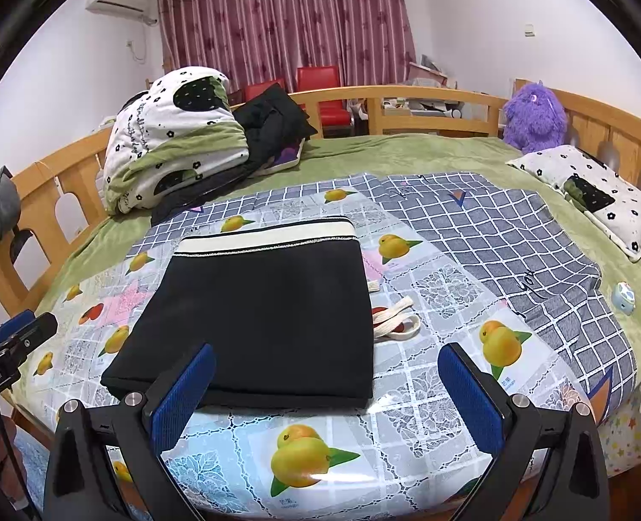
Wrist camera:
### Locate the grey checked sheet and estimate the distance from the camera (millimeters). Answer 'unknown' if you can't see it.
(x=513, y=243), 380 mm

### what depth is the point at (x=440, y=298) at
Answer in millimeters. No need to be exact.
Around 315 mm.

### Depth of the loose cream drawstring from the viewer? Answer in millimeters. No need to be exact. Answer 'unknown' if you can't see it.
Around 277 mm.

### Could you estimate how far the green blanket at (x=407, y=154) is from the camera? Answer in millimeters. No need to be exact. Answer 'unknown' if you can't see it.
Around 852 mm.

